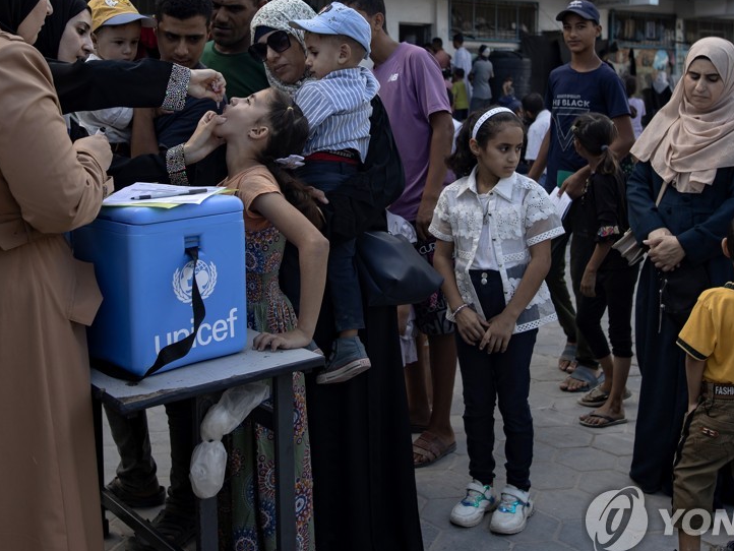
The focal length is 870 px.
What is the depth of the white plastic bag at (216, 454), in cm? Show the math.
Edges: (259, 381), (197, 497)
True span ≈ 32.4 cm
Span in pixels = sqrt((259 - 197)^2 + (497 - 381)^2) = 132 px
Depth = focal length * true span / span in pixels = 870 * 32.4 / 132 = 213.5 cm
